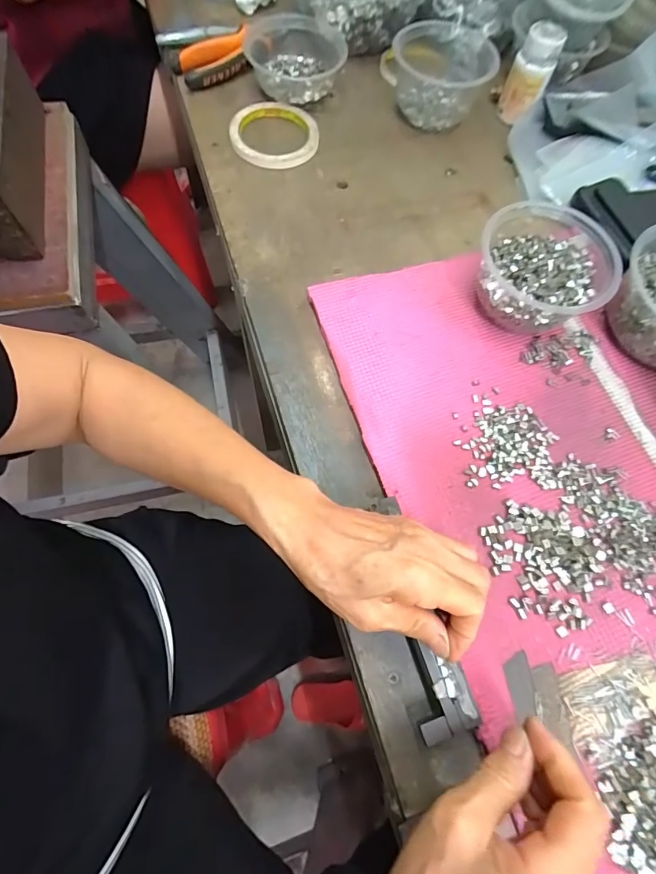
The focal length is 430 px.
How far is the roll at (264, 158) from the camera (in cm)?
48.9
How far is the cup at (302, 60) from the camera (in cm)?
50.9
